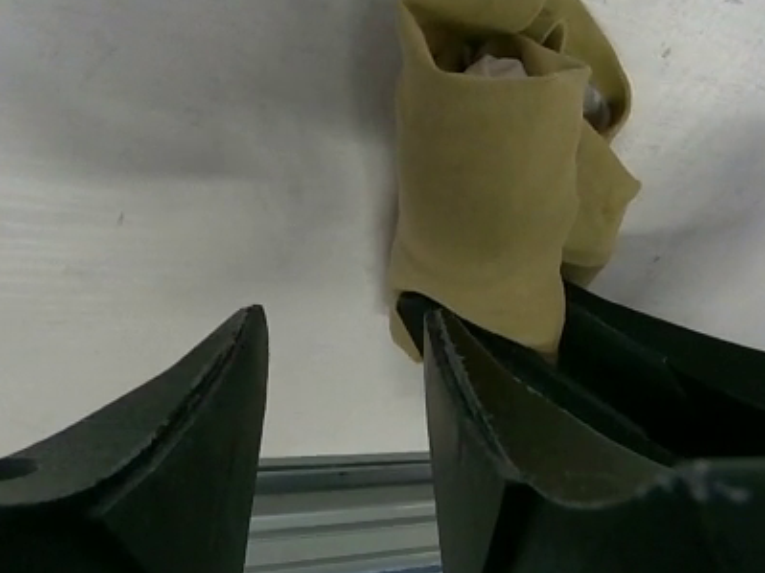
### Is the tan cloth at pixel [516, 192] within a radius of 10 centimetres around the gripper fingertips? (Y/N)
Y

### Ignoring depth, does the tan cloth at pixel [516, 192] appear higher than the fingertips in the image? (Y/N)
Y

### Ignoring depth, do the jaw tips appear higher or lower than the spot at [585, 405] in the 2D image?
higher

